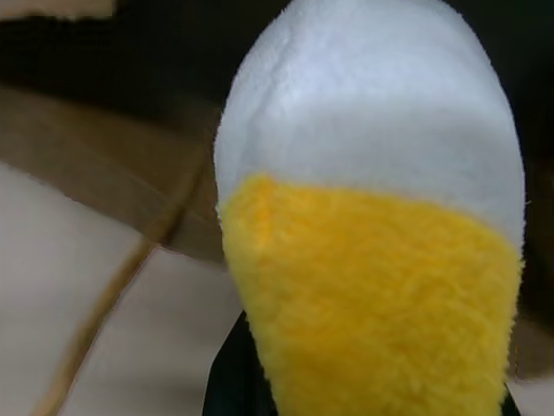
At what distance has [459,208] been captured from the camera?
0.175ft

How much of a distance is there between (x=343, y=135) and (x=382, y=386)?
2.9cm

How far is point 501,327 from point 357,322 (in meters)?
0.020

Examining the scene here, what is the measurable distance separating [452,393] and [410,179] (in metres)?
0.026

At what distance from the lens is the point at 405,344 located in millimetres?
51

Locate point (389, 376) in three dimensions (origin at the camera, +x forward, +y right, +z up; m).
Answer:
(0.051, 0.013, -0.019)

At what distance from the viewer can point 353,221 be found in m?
0.052

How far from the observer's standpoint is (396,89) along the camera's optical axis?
52 millimetres

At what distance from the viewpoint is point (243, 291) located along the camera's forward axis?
2.22 inches

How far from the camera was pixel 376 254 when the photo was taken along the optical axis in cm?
5.1

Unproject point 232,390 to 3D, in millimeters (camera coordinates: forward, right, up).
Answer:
(64, -6, -26)

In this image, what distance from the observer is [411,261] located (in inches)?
2.04

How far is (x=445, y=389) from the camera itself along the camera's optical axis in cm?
5.2

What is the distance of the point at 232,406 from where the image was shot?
6.3cm

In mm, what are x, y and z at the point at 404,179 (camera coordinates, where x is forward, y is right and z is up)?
(52, 15, 3)
